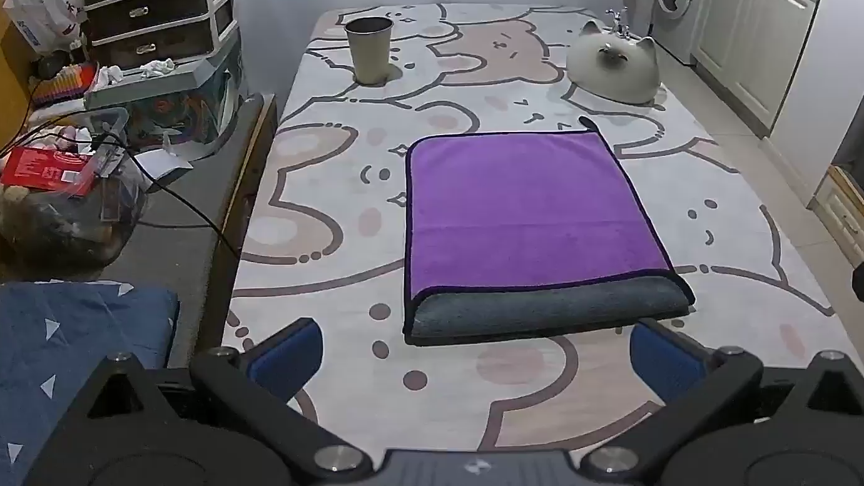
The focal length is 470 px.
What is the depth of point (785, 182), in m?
1.902
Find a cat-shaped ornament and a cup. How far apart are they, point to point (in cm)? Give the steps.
Cat-shaped ornament: at (612, 67), depth ≈ 75.5 cm
Cup: at (370, 49), depth ≈ 73.9 cm
Difference in the image plane ≈ 41.5 cm
Depth difference = 75.5 - 73.9 = 1.6 cm
Total distance = √(difference in the image plane² + depth difference²) = √(41.5² + 1.6²) = 41.5 cm
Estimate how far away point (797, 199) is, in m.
1.815
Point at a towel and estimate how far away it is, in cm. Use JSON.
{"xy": [528, 220], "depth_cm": 55.4}
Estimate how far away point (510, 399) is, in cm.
38.9
